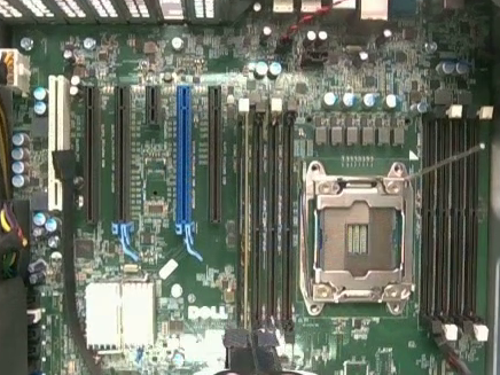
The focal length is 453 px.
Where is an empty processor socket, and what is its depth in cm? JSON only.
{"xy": [359, 239], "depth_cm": 30.5}
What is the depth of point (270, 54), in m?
0.305
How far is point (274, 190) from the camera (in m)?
0.305
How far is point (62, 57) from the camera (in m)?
0.303
